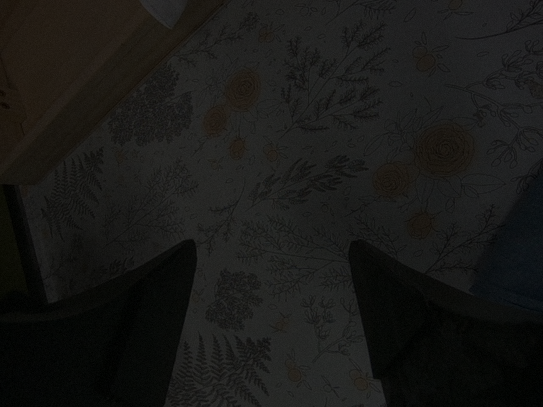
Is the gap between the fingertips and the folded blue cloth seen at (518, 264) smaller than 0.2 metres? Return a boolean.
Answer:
True
